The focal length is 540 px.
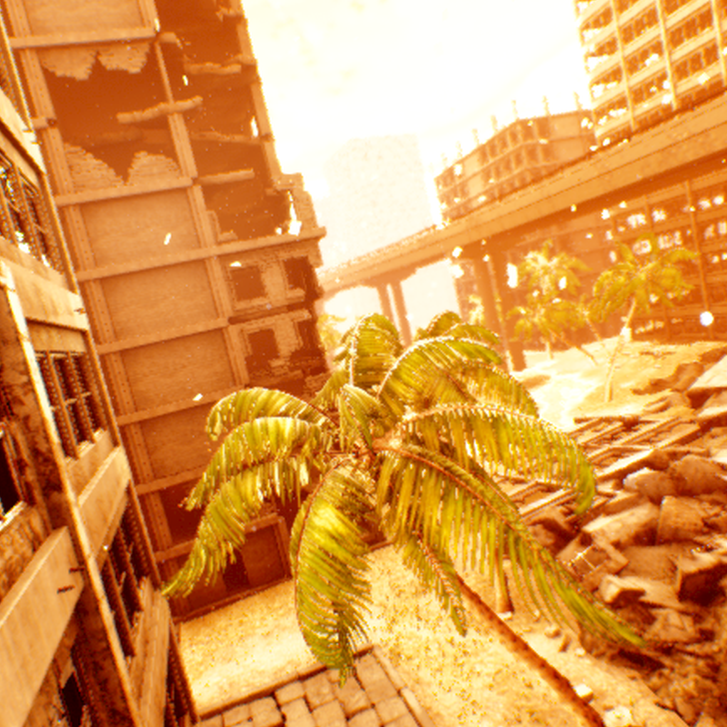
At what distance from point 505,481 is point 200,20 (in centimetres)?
2953

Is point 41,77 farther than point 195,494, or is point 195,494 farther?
point 41,77

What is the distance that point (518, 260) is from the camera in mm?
78467

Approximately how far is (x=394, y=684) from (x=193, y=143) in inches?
981

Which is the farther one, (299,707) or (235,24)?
(235,24)

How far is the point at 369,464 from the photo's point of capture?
37.1 feet

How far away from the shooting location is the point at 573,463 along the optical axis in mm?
10593

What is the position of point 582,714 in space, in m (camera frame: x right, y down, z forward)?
(4.32, 6.99, 10.76)

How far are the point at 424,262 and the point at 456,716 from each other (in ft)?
224

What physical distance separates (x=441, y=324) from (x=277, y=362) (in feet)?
26.2

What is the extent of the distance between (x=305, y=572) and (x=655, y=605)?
40.3 feet

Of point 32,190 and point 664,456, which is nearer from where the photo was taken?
point 32,190

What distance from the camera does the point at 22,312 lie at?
5709mm

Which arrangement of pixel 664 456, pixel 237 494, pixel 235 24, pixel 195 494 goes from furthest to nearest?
pixel 235 24 > pixel 664 456 > pixel 237 494 > pixel 195 494

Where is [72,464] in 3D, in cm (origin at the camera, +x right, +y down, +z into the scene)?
(-389, 136, 697)

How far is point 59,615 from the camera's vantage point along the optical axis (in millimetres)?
4624

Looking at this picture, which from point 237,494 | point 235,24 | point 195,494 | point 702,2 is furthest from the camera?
point 702,2

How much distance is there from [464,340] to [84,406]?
21.8ft

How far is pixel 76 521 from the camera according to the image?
563cm

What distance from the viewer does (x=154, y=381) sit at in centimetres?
2305

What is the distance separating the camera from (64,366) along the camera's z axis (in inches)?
330

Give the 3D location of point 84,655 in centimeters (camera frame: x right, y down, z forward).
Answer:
(-295, 308, 547)

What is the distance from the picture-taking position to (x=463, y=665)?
1628 cm
